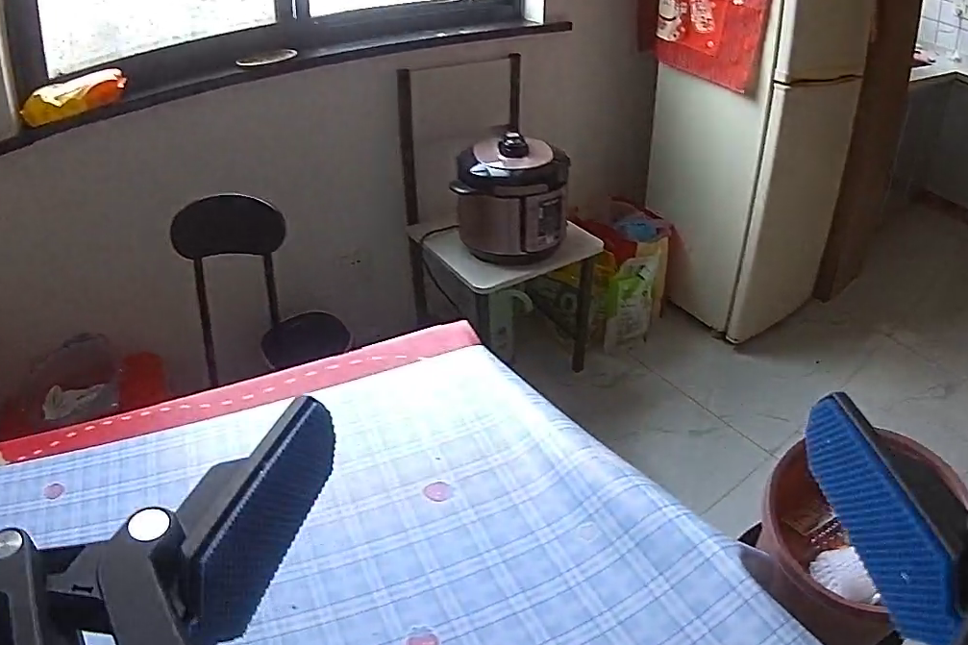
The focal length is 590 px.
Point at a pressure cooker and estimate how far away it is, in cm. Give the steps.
Pixel: (510, 183)
Endpoints: (505, 263), (513, 129)
Span in the image = √((513 - 505)² + (263 - 129)²) = 134 px
Real span ≈ 32.0 cm
Depth = focal length · real span / span in the image = 590 · 32.0 / 134 = 140.9 cm
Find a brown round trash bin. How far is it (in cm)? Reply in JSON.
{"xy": [847, 625], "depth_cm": 42.8}
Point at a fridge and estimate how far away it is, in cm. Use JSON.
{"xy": [745, 174], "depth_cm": 161.2}
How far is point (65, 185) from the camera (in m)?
0.930
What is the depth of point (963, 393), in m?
1.618
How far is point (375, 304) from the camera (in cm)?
164.5
